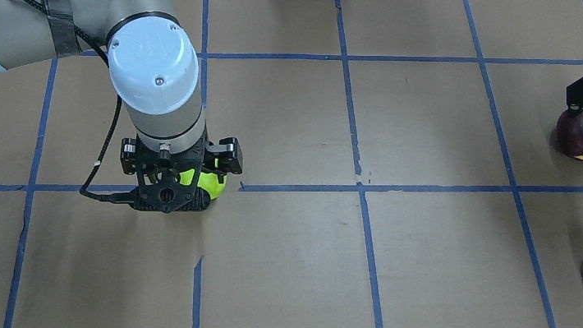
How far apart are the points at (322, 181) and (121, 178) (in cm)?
30.1
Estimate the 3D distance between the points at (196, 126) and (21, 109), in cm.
43.7
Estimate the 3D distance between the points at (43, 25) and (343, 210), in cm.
51.1
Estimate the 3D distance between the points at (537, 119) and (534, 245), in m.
0.219
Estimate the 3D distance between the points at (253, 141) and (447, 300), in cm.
35.7
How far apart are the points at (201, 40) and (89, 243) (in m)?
0.383
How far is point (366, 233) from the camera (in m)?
0.832
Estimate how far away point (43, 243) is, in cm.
80.1
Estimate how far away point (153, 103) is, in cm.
50.7
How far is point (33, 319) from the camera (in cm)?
74.9
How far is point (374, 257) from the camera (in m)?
0.813
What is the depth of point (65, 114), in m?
0.906
